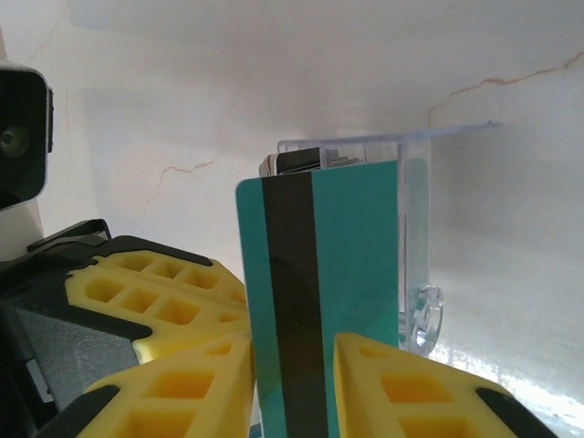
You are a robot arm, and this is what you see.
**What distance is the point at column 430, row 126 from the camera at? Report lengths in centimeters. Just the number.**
16.3

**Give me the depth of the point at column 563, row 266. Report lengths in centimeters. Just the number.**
14.2

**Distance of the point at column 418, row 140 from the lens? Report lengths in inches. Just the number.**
6.6

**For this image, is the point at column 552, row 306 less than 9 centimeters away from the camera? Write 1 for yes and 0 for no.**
0

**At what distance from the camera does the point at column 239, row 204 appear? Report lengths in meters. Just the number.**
0.076

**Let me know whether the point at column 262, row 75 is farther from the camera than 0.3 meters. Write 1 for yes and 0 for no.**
0

